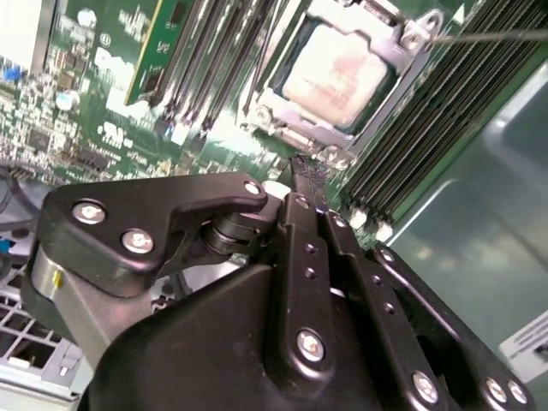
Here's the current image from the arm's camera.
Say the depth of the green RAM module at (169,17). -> About 14.5 centimetres
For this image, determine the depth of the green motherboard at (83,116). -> About 19.1 centimetres
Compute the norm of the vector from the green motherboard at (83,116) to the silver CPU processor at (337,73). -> About 14.3 centimetres
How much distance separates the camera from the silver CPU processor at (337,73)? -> About 17.1 centimetres
